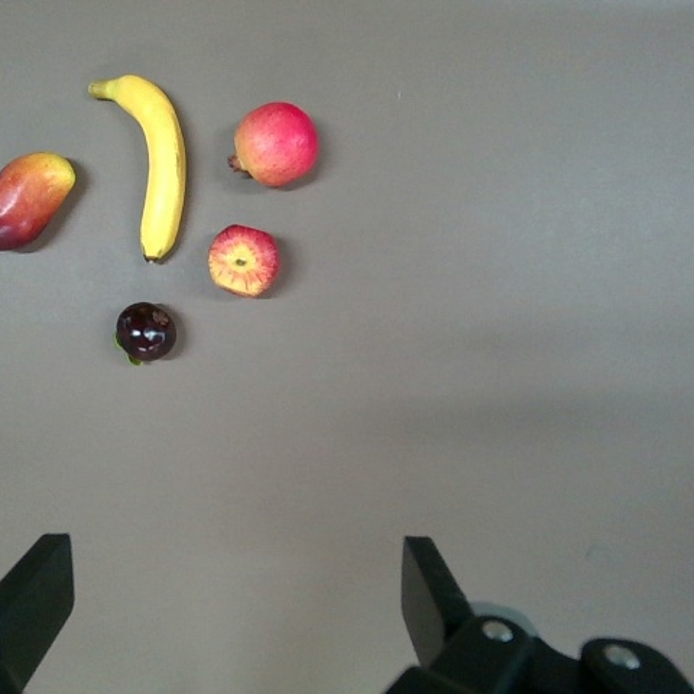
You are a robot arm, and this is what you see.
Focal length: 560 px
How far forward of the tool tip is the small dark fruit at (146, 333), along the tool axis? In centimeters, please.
39.8
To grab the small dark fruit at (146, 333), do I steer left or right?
left
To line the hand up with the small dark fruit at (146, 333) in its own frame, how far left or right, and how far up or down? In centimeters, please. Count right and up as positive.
(-11.5, 4.7)
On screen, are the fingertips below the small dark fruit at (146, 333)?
yes
